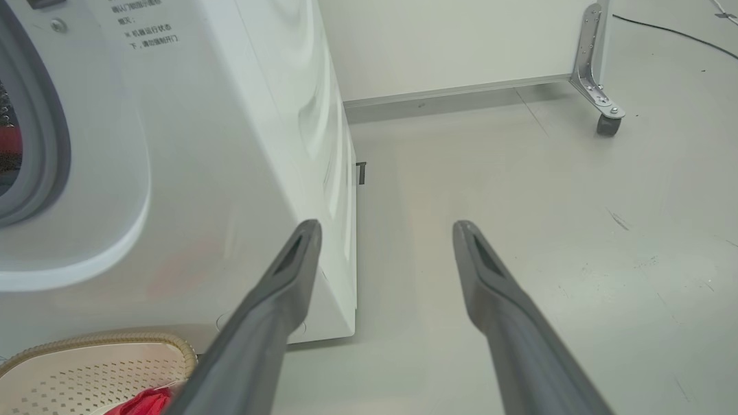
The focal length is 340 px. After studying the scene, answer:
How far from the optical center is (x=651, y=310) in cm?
41.4

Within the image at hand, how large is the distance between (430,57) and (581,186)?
411 mm

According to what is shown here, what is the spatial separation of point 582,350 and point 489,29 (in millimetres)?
630

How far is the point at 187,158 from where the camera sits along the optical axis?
244 mm

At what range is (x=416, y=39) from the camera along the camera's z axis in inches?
28.67

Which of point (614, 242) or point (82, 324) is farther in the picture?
point (614, 242)

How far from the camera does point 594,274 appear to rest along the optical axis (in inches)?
18.45

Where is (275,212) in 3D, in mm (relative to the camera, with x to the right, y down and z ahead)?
(-78, 4, 283)

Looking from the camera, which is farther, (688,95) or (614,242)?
(688,95)

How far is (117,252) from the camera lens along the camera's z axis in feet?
1.019

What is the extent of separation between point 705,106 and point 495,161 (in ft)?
1.588

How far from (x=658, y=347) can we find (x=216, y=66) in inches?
20.99

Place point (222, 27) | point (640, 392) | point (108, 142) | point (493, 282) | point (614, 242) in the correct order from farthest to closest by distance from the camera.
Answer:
point (614, 242) > point (640, 392) > point (108, 142) > point (222, 27) > point (493, 282)

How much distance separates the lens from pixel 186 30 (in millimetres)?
192

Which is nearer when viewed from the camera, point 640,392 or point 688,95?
point 640,392

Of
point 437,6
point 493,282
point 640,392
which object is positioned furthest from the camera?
point 437,6

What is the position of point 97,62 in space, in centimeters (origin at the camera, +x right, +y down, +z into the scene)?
(-17.1, -9.2, 21.4)

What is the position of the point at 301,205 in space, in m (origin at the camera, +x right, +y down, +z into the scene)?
(-0.062, -0.002, 0.305)

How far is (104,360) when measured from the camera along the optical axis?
0.379 metres

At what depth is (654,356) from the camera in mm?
374

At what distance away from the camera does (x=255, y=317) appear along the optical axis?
7.4 cm

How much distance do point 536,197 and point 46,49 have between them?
0.644 m

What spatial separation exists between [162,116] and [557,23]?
778 millimetres
